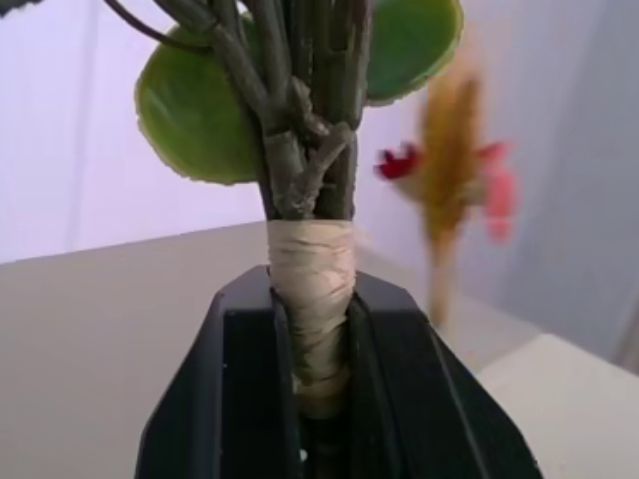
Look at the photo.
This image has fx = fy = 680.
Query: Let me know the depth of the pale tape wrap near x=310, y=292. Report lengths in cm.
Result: 8.1 cm.
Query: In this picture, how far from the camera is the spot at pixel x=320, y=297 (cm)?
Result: 8.1 cm.
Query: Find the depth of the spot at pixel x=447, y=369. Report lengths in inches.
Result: 2.9 in.
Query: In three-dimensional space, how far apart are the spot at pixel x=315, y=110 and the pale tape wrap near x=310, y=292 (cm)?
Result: 2.2 cm.
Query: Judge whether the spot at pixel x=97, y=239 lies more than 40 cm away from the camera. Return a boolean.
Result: True
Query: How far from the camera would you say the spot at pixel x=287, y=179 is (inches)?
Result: 3.2 in.
